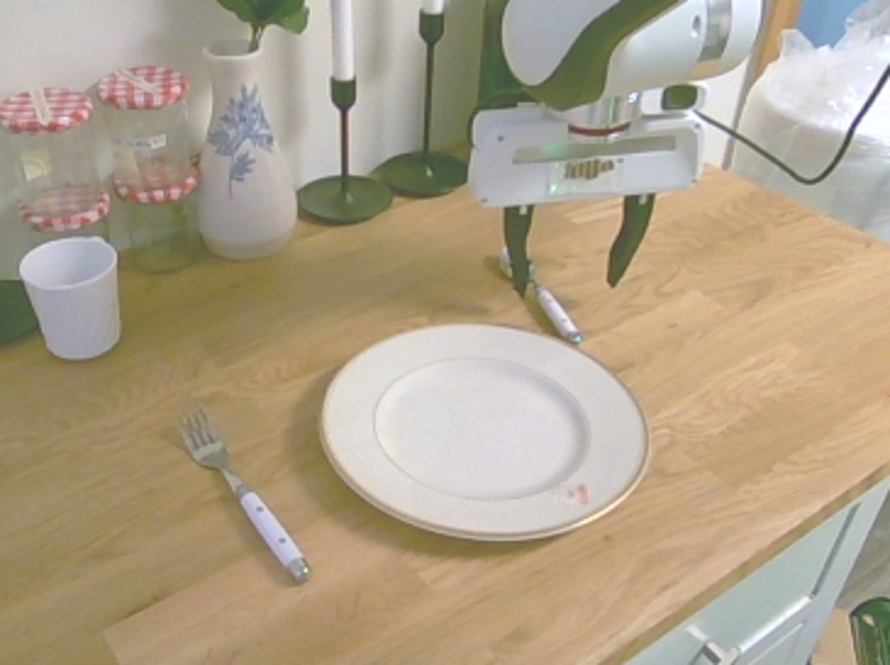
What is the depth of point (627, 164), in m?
0.809
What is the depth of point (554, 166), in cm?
80.1
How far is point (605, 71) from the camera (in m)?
0.615
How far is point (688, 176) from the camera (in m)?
0.822
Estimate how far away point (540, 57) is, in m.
0.621
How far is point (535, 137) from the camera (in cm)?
78.3
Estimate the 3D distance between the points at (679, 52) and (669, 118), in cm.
15.8
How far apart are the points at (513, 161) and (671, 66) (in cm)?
17.9
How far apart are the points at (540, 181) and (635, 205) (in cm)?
9.8
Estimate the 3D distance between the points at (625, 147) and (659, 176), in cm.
4.4
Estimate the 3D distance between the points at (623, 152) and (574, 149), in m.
0.043
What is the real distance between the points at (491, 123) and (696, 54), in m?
0.185
